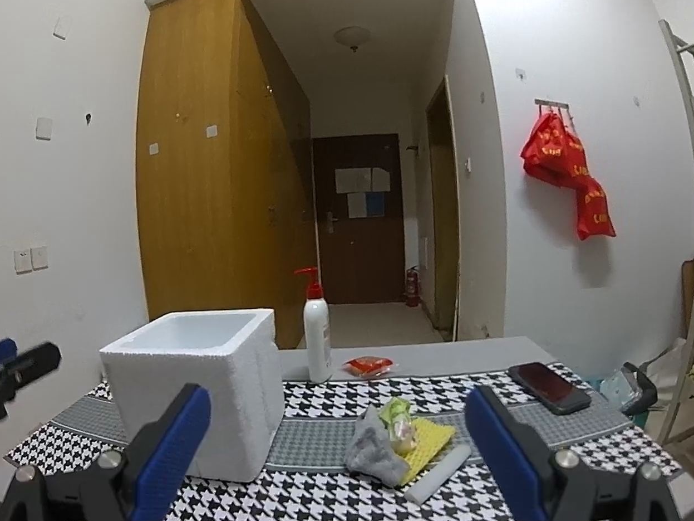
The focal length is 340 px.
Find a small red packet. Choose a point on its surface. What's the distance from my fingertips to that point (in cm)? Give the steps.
Where the fingertips would meet: pixel (339, 387), depth ≈ 12.9 cm
Small red packet: pixel (370, 365), depth ≈ 60.0 cm
Ahead = object depth - fingertip depth = 60.0 - 12.9 = 47.1 cm
Right of the fingertips ≈ 5.9 cm
Down from the fingertips ≈ 9.3 cm
Total distance = √(ahead² + right² + down²) = √(47.1² + 5.9² + 9.3²) = 48.4 cm
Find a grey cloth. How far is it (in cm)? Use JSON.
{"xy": [373, 452], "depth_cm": 34.5}
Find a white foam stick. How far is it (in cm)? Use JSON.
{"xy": [437, 474], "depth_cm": 32.3}
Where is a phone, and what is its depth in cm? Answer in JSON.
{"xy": [548, 388], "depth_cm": 45.6}
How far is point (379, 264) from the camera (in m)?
4.153
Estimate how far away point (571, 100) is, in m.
1.192
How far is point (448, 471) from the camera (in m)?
0.328
